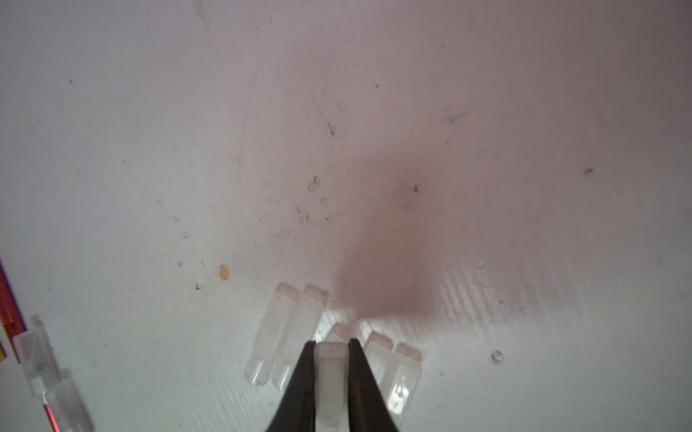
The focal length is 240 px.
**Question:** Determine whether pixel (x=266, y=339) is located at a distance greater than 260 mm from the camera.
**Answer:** nope

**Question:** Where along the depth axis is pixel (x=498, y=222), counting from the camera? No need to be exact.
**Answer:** about 93 mm

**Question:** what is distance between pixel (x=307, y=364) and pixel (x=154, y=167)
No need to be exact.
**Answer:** about 114 mm

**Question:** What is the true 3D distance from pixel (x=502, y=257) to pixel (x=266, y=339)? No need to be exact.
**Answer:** about 115 mm

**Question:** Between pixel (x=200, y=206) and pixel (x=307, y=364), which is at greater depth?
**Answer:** pixel (x=200, y=206)

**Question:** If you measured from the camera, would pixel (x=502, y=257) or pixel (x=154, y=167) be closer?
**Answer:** pixel (x=502, y=257)

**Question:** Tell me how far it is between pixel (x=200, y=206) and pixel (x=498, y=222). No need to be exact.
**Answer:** about 132 mm

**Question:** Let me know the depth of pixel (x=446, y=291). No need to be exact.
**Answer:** about 102 mm

